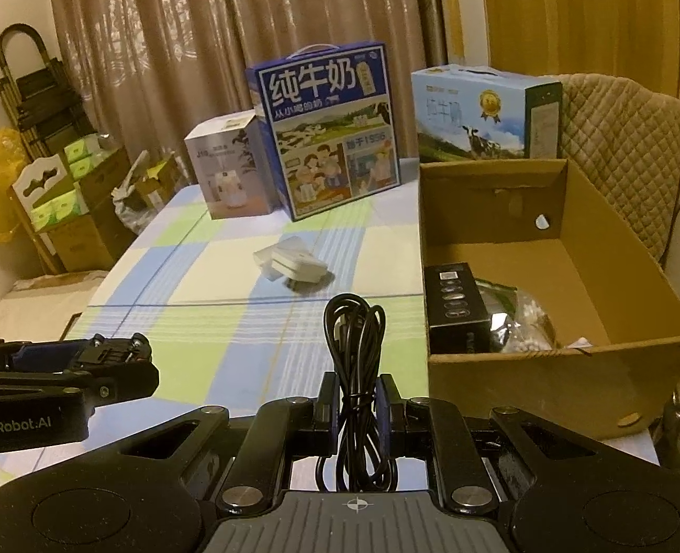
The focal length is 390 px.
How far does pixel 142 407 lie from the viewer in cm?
40.3

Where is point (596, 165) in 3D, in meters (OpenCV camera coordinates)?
(0.547, -0.245, 0.688)

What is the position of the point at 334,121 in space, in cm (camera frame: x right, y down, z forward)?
(-1.0, -25.6, 61.4)

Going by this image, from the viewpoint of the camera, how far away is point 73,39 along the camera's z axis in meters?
1.421

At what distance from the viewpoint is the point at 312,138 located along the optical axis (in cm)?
61.5

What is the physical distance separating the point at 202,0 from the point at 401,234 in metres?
1.486

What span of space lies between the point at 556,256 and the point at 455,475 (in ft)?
1.675

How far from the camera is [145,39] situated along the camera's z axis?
4.605ft

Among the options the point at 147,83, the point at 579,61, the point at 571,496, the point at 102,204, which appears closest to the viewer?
the point at 571,496

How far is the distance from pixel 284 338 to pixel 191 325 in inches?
5.84

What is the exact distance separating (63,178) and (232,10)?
99.8 centimetres

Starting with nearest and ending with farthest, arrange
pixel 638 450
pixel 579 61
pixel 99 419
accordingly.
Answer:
pixel 638 450 → pixel 99 419 → pixel 579 61

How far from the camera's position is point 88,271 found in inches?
50.20

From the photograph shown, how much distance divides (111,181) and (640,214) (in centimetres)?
169.5

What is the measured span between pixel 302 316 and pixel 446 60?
4.354ft

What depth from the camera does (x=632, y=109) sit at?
2.006ft

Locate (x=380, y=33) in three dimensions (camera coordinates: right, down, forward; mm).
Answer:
(151, -962, 1332)

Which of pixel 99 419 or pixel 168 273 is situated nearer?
pixel 99 419

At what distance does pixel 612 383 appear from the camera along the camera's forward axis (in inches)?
8.71

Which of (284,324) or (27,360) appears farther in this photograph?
(284,324)

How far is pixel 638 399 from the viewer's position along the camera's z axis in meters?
0.229

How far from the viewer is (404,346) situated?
0.420 metres

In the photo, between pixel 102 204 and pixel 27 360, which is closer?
pixel 27 360
